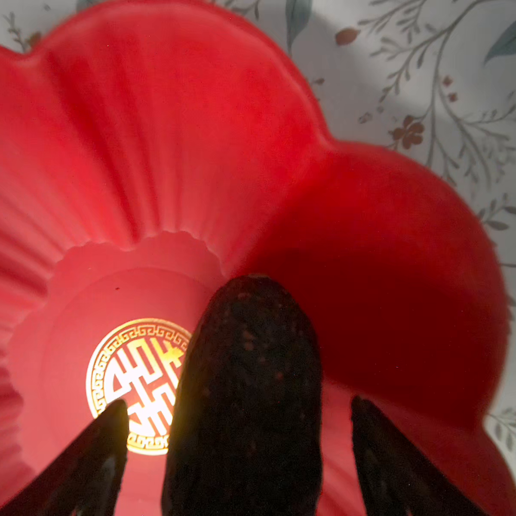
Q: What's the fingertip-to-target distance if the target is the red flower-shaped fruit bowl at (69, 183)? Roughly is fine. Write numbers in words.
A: Ten centimetres
